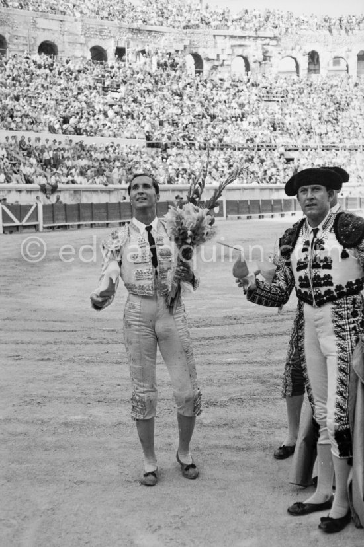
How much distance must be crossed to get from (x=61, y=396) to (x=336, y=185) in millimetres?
2837

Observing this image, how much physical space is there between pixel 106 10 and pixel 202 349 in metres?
34.3

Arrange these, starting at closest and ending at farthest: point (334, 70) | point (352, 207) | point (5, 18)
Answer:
1. point (352, 207)
2. point (5, 18)
3. point (334, 70)

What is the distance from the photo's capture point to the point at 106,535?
9.36ft

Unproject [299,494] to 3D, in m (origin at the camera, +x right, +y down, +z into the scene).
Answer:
(0.58, 1.09, 3.26)

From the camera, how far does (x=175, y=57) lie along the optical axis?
35.1m

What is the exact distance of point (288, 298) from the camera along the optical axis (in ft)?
11.2

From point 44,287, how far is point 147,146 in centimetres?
1713

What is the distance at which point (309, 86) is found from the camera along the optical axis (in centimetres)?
3700

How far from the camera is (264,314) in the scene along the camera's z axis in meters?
8.14

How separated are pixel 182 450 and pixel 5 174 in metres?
17.1

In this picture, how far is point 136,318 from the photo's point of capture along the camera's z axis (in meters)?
3.44

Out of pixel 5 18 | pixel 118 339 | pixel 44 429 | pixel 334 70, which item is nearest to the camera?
pixel 44 429

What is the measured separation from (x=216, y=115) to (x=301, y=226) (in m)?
28.5

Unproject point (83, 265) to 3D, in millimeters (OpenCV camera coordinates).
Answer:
(-1910, -161, 12875)

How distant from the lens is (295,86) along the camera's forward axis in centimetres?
3666

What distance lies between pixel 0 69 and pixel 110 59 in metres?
11.4

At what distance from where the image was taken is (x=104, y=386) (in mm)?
5188

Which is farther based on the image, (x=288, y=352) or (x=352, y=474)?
(x=288, y=352)

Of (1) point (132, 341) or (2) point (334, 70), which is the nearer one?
(1) point (132, 341)

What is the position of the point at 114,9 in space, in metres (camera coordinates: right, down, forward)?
(-3.81, -14.83, 37.16)

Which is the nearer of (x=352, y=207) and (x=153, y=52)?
(x=352, y=207)

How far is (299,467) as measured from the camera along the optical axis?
3.30 m
